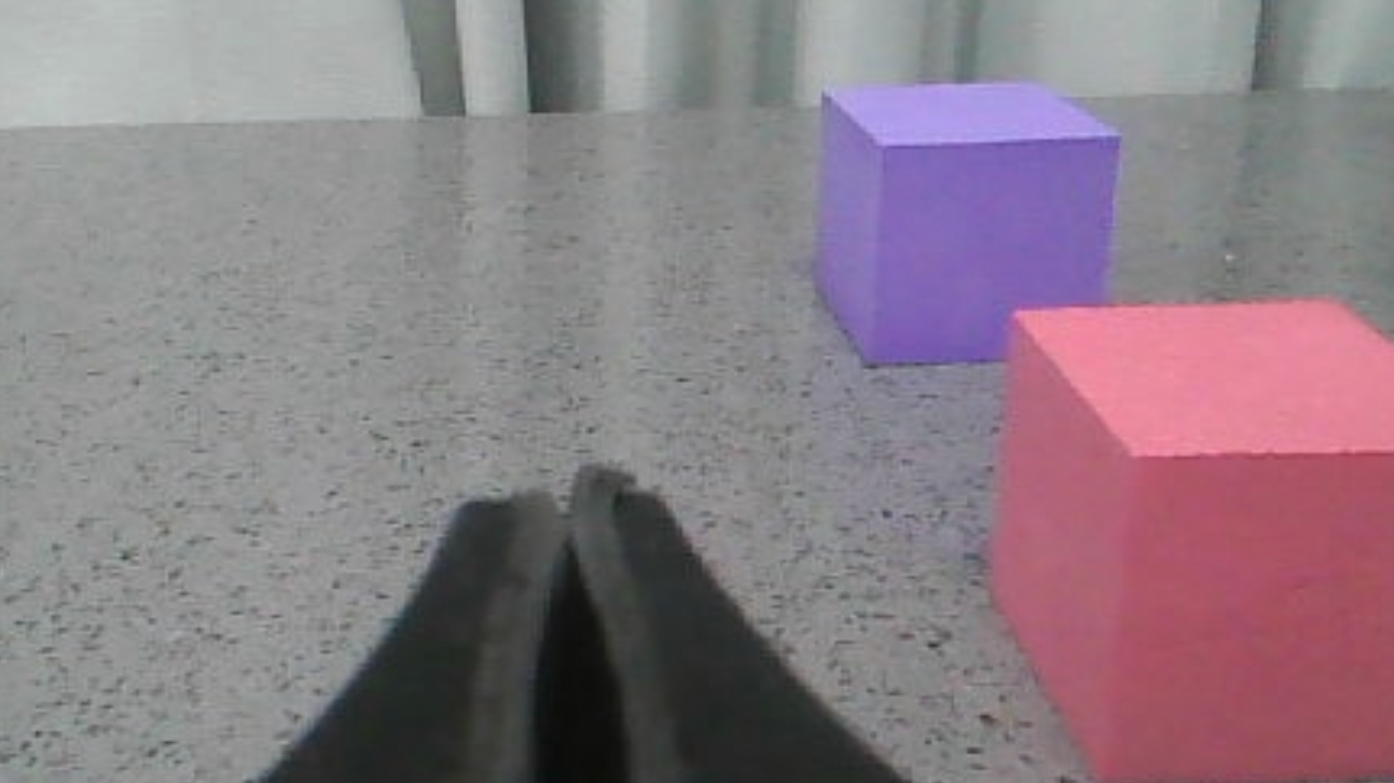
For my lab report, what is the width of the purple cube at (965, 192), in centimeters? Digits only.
7.7
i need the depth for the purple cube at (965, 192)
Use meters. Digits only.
0.395
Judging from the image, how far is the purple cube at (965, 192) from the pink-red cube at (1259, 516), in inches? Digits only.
6.5
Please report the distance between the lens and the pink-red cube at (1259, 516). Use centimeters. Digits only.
23.7
